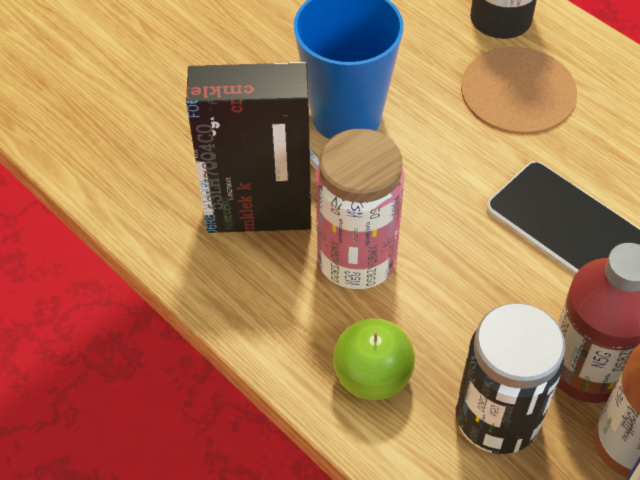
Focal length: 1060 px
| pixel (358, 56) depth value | 93.8 cm. |
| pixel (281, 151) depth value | 79.8 cm. |
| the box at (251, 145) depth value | 79.1 cm. |
